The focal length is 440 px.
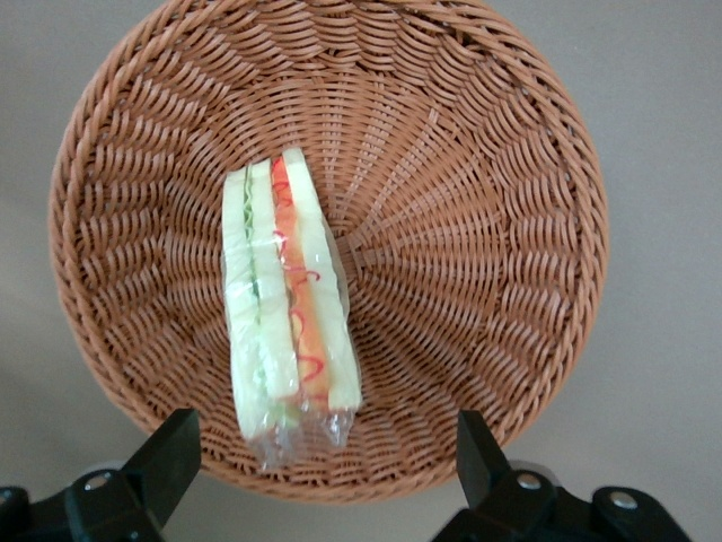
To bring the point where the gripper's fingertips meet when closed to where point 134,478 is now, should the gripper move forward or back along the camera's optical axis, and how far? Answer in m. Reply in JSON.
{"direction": "back", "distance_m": 0.052}

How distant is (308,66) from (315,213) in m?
0.09

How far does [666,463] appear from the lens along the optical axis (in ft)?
1.01

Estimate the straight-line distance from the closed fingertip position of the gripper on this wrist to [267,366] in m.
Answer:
0.03

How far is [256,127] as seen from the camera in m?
0.26

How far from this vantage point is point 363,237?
26.7 centimetres

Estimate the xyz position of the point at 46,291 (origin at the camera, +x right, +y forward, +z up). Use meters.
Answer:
(-0.216, 0.296, -0.010)

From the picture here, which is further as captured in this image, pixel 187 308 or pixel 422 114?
pixel 187 308

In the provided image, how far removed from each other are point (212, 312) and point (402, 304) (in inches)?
4.75

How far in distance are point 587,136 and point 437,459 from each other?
19.7cm

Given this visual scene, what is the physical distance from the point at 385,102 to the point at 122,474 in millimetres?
219

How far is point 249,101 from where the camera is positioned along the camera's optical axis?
25.2cm

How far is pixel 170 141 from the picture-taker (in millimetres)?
252

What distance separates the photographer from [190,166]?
261 mm

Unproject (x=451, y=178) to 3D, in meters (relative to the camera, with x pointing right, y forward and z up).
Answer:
(0.052, 0.259, 0.058)

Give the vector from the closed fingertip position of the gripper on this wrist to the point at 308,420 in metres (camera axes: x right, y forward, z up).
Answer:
(-0.010, 0.013, -0.005)

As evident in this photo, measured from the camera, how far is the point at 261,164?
0.800 ft

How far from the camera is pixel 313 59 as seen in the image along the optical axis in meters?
0.24

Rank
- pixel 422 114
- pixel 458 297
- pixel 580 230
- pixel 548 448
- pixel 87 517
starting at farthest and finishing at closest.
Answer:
pixel 548 448 > pixel 458 297 > pixel 422 114 > pixel 580 230 > pixel 87 517

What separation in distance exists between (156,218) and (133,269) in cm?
3.4

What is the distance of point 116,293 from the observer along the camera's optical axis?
0.837 feet

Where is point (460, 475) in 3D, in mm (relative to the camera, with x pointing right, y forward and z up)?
(31, 140, -64)

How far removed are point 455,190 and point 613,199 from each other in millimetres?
98

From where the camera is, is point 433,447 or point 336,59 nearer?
point 336,59

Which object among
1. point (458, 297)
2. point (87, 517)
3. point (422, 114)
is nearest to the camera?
point (87, 517)

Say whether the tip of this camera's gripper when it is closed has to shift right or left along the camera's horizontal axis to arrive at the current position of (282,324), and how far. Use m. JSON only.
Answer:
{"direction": "left", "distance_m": 0.022}
